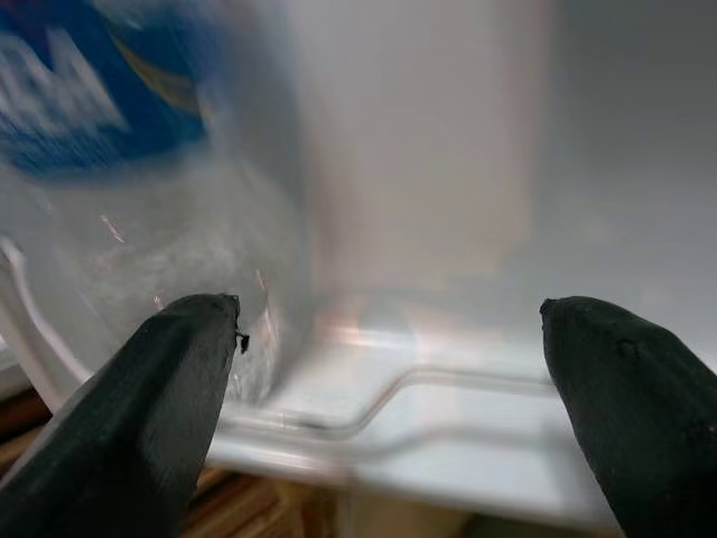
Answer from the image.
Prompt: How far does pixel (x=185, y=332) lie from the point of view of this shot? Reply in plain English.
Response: It's roughly 7.4 centimetres from the lens.

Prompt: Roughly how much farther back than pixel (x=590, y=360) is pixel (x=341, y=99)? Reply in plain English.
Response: It's 4.9 centimetres deeper.

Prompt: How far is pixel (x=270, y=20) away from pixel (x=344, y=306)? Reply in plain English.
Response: My estimate is 9.6 centimetres.

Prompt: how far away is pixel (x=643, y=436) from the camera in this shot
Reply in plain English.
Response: 6.7 centimetres.

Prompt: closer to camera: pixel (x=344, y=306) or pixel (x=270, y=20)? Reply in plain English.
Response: Pixel (x=270, y=20) is nearer the lens.

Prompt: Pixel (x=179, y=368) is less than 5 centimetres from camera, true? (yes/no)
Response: No.

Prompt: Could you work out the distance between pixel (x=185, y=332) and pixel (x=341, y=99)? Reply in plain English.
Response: About 8.4 centimetres, straight-line.

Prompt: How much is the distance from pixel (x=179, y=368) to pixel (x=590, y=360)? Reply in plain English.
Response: It comes to 7.0 centimetres.

